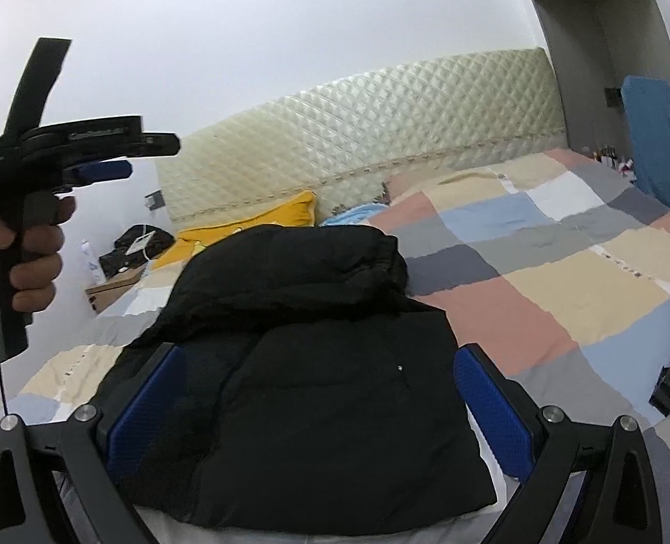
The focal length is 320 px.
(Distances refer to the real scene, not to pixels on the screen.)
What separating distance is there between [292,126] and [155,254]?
876 millimetres

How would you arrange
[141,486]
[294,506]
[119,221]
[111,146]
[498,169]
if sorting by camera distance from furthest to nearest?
[119,221] > [498,169] > [141,486] > [294,506] > [111,146]

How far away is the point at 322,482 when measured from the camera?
225 mm

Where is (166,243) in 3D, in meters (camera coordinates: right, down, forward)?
(-0.845, -0.135, 1.444)

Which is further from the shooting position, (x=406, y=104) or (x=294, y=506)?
(x=406, y=104)

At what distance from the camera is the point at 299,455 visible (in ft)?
0.832

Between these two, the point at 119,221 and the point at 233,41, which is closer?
the point at 233,41

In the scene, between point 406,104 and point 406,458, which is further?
point 406,104

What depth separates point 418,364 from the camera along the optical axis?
34.5 centimetres

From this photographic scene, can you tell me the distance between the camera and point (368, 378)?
33.7 cm

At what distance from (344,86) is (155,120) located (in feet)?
3.023

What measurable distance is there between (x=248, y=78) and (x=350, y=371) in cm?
123.5

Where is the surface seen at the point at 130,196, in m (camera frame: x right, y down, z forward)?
(-1.109, -0.396, 1.442)

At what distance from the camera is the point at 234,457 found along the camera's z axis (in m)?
0.265

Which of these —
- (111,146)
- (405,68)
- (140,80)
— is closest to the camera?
(111,146)

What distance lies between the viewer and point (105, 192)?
1406 mm

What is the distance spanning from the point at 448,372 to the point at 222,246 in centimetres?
43.6

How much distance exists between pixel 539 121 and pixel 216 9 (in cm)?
143.1

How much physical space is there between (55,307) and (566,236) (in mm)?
1846

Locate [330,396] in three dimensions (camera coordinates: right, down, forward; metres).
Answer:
(-0.004, 0.131, 0.318)

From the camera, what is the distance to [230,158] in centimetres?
117.6

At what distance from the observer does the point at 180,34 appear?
40.49 inches

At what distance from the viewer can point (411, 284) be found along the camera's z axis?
0.591m
